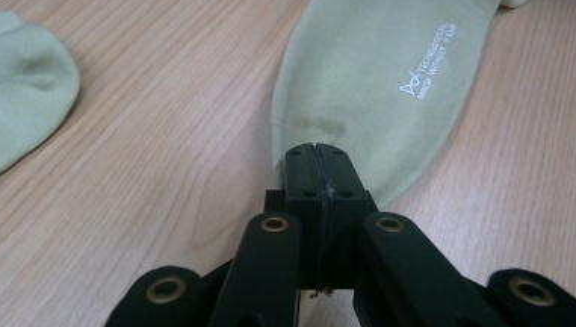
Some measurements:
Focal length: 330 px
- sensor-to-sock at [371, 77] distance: 12.3 cm
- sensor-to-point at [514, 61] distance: 14.5 cm
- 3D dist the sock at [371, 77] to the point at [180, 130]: 7.4 cm
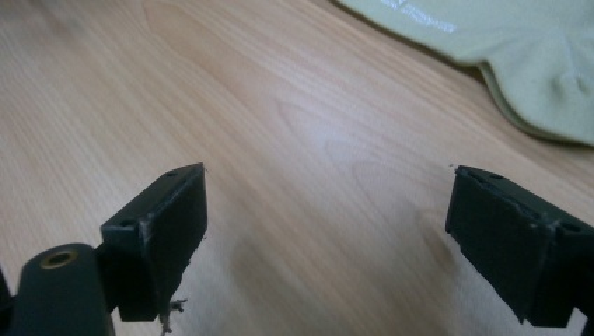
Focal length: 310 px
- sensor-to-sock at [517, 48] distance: 13.0 cm
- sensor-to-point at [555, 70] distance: 12.6 cm
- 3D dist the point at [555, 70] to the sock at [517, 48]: 1.7 cm
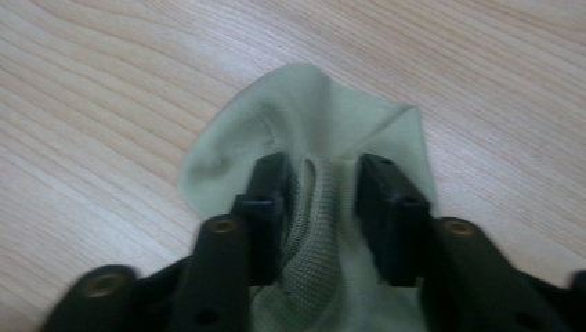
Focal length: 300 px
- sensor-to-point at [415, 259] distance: 7.3 cm
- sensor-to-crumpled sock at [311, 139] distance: 9.3 cm
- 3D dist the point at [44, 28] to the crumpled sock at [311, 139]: 12.0 cm
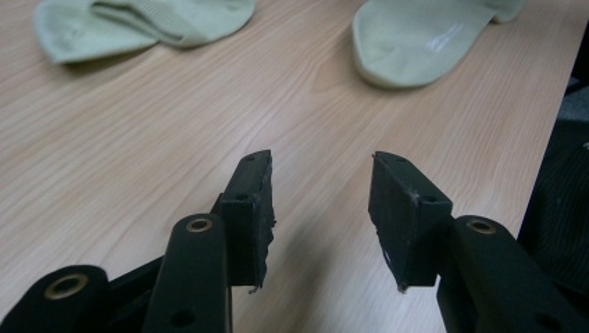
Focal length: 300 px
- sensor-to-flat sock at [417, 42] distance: 21.3 cm
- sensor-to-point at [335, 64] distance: 19.3 cm
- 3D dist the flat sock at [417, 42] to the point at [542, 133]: 9.8 cm
